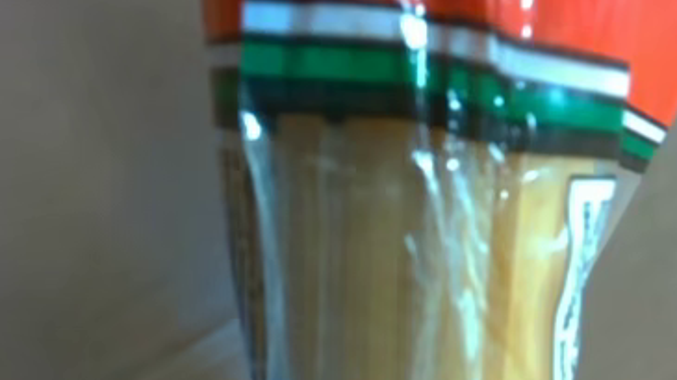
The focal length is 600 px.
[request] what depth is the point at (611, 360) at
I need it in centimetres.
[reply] about 21.8 cm
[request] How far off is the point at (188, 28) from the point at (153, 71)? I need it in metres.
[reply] about 0.020 m
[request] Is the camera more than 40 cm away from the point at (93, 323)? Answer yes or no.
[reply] no
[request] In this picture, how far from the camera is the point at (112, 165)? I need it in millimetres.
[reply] about 232 mm
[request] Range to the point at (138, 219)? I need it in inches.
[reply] about 9.4 in
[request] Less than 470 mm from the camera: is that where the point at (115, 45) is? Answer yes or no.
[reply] yes
